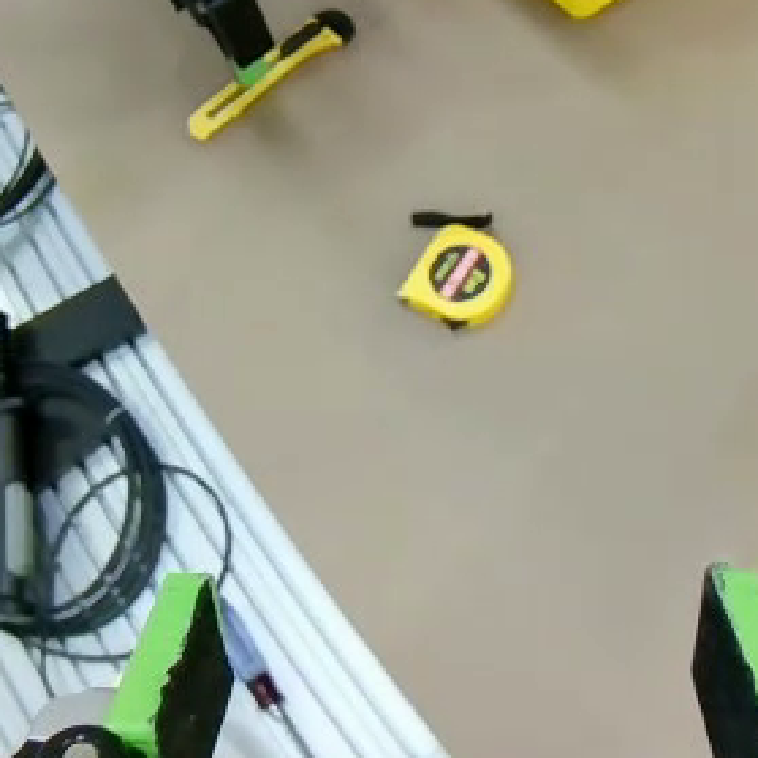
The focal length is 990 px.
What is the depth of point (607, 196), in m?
0.641
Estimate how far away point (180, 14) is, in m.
0.800
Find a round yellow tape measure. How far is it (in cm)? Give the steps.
Position in the image: (460, 281)
Edge pixels: (452, 327), (458, 218)
Size in pixels = √((458 − 452)² + (327 − 218)²) = 109 px
Actual size ≈ 7.3 cm
Depth = focal length × actual size / size in pixels = 990 × 7.3 / 109 = 66.3 cm
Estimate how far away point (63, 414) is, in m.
0.824
